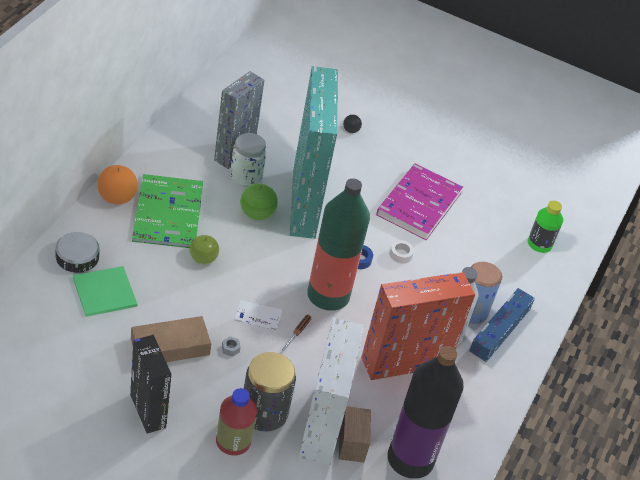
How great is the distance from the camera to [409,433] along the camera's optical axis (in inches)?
84.94

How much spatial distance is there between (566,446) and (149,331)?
1364 mm

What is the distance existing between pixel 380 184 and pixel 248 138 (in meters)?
0.319

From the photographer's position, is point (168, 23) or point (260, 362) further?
point (168, 23)

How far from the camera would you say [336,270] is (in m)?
2.398

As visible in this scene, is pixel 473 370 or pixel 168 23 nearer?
pixel 473 370

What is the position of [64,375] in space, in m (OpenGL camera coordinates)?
(-0.468, -0.248, -2.285)

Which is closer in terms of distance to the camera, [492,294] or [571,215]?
[492,294]

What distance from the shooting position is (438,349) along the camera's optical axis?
237.2cm

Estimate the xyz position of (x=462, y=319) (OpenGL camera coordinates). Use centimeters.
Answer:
(26.6, -14.8, -232.2)

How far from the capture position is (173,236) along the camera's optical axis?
2.544 m

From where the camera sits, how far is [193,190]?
2.643 meters

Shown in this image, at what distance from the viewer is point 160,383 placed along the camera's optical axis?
2.128 m

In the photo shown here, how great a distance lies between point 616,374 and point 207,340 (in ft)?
4.939

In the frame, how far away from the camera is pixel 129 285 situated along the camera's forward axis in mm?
2443

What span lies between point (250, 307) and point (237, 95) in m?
0.451

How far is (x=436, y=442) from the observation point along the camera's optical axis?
2167mm

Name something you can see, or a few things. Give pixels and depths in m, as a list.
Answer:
- box (237, 114): 2.613 m
